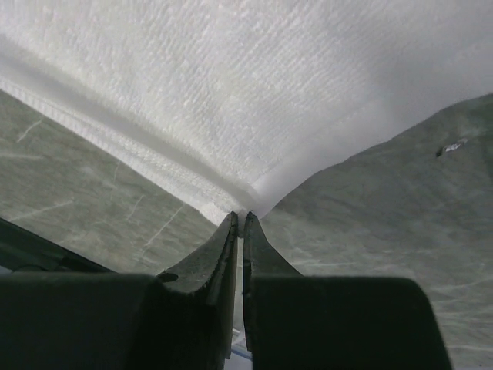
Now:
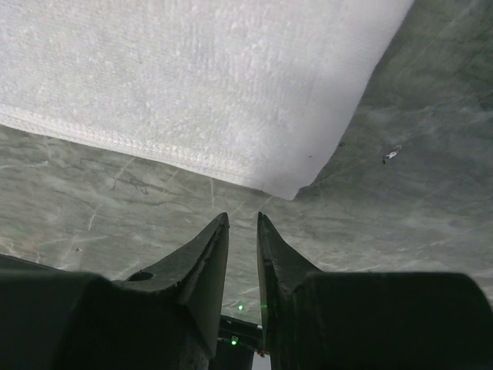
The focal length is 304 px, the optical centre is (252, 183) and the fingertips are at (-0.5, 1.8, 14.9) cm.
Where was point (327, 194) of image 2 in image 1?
[357, 173]
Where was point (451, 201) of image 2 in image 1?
[467, 212]
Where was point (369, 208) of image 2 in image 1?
[387, 200]
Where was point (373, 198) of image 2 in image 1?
[399, 190]
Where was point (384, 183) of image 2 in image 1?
[422, 176]
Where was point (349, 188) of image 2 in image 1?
[384, 173]
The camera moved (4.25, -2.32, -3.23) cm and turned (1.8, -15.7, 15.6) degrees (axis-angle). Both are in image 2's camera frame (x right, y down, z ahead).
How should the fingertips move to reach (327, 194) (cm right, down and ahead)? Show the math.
Same point in image 1: (357, 173)
Lens distortion: small
With the camera's turn undone = (357, 173) rotated by (-1.8, 15.7, -15.6) degrees = (455, 137)
Disparity in x = 455 − 327 = 128 px
Pixels from centre = 455 − 252 = 203 px
Depth = (focal length × move right − pixels from centre × move ahead) ÷ disparity = (304 × 4.25 − 203 × (-3.23)) ÷ 128 = (1292 − (-655.69)) ÷ 128 = 1947.69 ÷ 128 = 15.2 cm
Right of the camera = (x − centre x) × depth ÷ focal length = (327 − 252) × 15.2 ÷ 304 = 3.8 cm
Down from the camera = (y − centre y) × depth ÷ focal length = (194 − 183) × 15.2 ÷ 304 = 0.5 cm
From the fingertips = (right, down, depth) − fingertips = (3.8, 0.5, 15.2) − (-0.5, 1.8, 14.9) = (4.3, -1.3, 0.3) cm
Between the fingers? maybe
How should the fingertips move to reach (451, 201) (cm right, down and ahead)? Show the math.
Same point in image 1: (467, 212)
Lens distortion: small
With the camera's turn undone = (467, 212) rotated by (-1.8, 15.7, -15.6) degrees = (628, 141)
Disparity in x = 628 − 451 = 177 px
Pixels from centre = 628 − 252 = 376 px
Depth = (focal length × move right − pixels from centre × move ahead) ÷ disparity = (304 × 4.25 − 376 × (-3.23)) ÷ 177 = (1292 − (-1214.48)) ÷ 177 = 2506.48 ÷ 177 = 14.2 cm
Right of the camera ≈ 9.5 cm
Down from the camera ≈ 0.8 cm
From the fingertips = (right, down, depth) − fingertips = (9.5, 0.8, 14.2) − (-0.5, 1.8, 14.9) = (10.0, -1.0, -0.7) cm
Between the fingers? no
